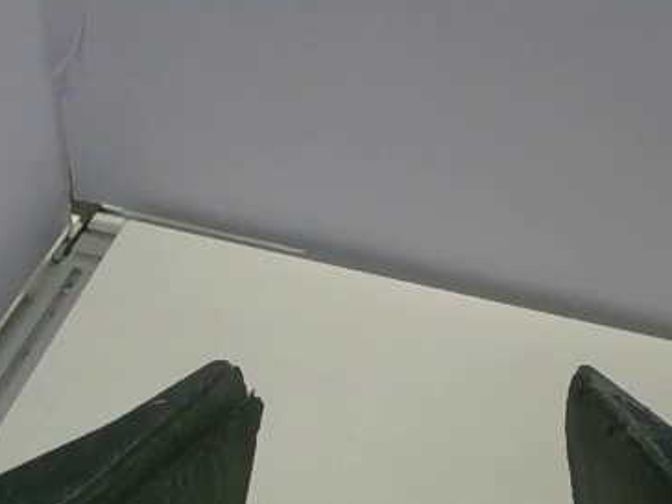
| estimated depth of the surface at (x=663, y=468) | 0.088 metres |
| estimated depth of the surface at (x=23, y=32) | 0.609 metres |
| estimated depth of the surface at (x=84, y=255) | 0.703 metres |
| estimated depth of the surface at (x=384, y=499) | 0.544 metres |
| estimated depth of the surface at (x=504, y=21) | 0.528 metres |
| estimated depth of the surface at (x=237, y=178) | 0.685 metres |
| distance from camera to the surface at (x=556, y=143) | 0.579 metres |
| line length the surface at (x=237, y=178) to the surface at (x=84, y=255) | 0.146 metres |
